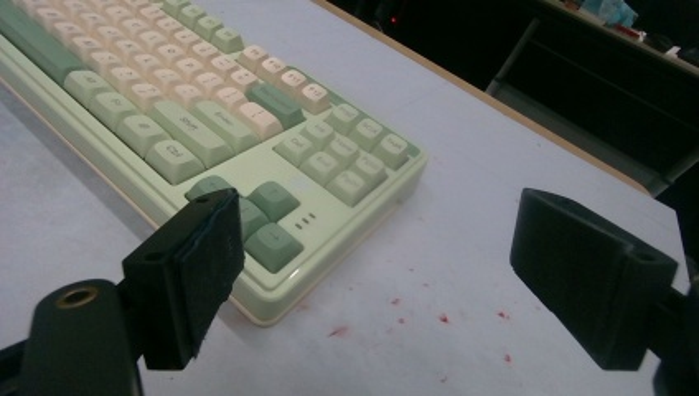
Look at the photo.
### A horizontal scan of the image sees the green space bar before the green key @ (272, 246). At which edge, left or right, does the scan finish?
right

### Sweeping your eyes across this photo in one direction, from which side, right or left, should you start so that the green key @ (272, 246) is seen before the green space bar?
right

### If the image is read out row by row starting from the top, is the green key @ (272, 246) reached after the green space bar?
yes

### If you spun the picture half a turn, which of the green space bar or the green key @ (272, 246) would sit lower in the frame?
the green space bar

